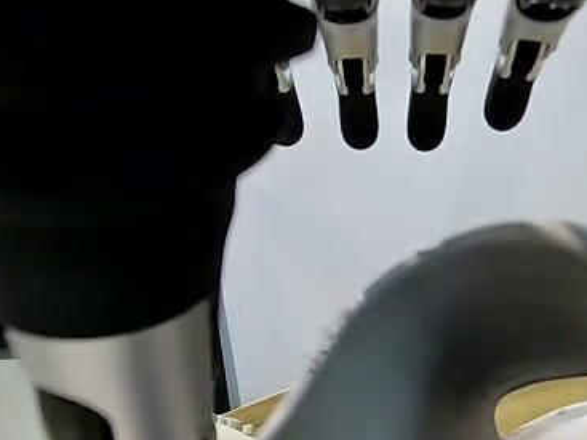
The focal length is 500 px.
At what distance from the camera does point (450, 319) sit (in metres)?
0.106

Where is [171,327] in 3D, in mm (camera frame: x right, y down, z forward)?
(-15, 14, 64)

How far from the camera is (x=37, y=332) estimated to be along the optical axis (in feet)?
0.199

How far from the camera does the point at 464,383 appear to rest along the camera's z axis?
110 mm

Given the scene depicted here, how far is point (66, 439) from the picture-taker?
7.1 centimetres

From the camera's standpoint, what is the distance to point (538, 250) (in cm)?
9.6

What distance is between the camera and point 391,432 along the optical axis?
105mm

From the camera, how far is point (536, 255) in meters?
0.097

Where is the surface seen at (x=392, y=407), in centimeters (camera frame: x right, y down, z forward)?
(2.2, 4.1, 10.6)

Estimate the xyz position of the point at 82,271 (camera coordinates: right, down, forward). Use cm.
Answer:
(-2.3, 0.6, 5.7)

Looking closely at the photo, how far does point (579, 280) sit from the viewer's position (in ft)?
0.330

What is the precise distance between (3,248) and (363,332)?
0.249ft

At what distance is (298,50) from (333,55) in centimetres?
10.2

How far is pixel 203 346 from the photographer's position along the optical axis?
7.2cm
